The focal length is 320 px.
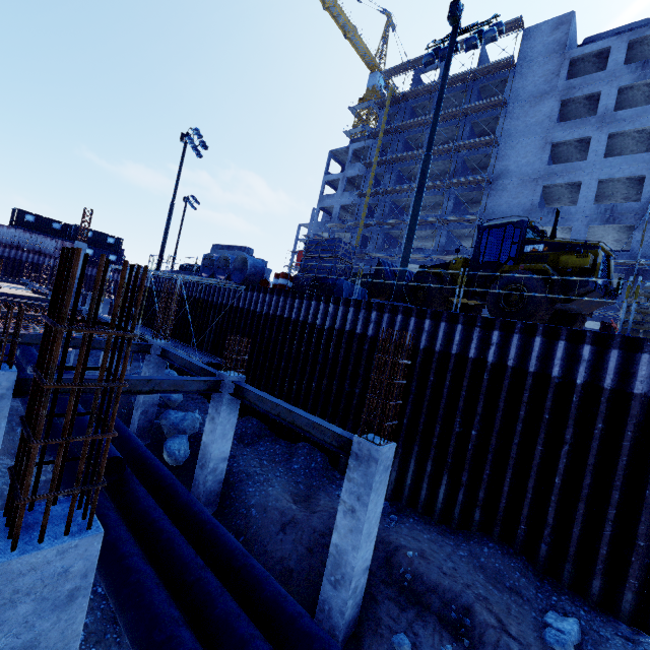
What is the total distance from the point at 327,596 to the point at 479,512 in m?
4.78

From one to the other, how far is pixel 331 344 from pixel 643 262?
2590cm

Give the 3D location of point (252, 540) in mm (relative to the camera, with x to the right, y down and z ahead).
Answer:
(-1910, 5676, 8547)

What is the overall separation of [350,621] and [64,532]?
602 cm

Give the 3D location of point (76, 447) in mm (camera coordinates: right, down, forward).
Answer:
(-6447, 3177, 8438)

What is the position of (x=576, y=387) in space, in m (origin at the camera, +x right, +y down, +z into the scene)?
(6.01, 1.49, 7.77)

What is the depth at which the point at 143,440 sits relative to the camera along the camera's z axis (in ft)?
41.5

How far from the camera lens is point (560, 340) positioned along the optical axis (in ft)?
26.6

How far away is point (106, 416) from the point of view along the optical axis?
2.65 metres

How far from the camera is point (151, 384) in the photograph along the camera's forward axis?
7879mm

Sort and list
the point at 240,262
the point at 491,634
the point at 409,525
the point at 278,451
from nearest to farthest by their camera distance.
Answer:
the point at 491,634 < the point at 409,525 < the point at 278,451 < the point at 240,262

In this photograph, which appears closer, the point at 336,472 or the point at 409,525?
the point at 409,525

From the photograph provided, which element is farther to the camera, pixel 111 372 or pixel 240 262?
pixel 240 262

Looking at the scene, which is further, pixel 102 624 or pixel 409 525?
pixel 409 525

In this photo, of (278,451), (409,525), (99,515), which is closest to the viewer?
(99,515)

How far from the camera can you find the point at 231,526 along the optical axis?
29.7 feet

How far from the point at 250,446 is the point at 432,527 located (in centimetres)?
732

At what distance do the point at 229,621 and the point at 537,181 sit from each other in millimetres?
37612

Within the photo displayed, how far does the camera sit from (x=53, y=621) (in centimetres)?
241

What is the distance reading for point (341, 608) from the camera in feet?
19.6

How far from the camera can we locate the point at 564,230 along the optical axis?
30.3 m

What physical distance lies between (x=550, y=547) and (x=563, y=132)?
116ft

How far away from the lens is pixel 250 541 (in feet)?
28.0
